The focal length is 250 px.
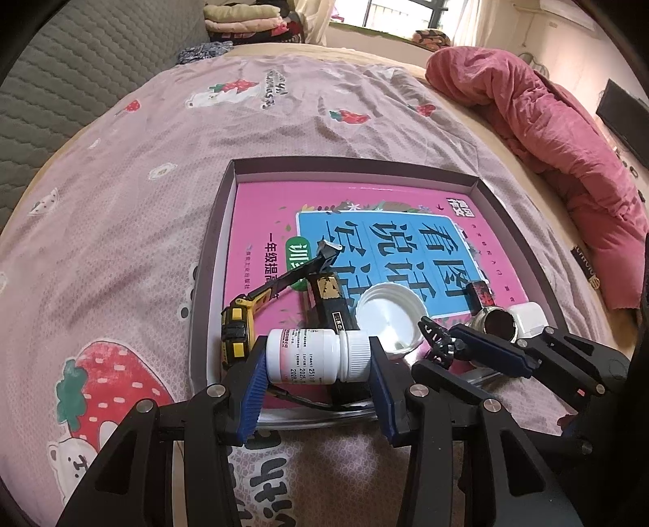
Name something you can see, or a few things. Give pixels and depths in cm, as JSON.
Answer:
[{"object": "tray", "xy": [215, 227], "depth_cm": 17.3}]

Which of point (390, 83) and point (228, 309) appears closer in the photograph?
point (228, 309)

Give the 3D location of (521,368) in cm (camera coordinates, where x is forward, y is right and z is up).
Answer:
(9.9, 11.2, -5.1)

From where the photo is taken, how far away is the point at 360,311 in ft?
0.511

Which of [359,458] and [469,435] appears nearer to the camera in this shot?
[469,435]

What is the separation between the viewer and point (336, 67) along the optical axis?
533 mm

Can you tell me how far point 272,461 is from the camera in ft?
0.382

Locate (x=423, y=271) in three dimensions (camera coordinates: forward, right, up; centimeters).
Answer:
(19.7, 8.6, 0.5)

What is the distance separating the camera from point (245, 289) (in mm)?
171

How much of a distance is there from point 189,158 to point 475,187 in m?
0.365

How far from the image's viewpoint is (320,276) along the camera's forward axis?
16.1cm

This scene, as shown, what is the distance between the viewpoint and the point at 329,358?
4.06 inches

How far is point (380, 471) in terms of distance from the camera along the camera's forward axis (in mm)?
121

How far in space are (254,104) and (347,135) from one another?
184 millimetres

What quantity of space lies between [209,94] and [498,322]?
1.915 feet

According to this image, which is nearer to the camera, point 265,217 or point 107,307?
point 107,307

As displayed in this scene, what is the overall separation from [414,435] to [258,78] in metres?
0.656

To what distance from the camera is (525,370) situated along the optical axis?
0.097 m
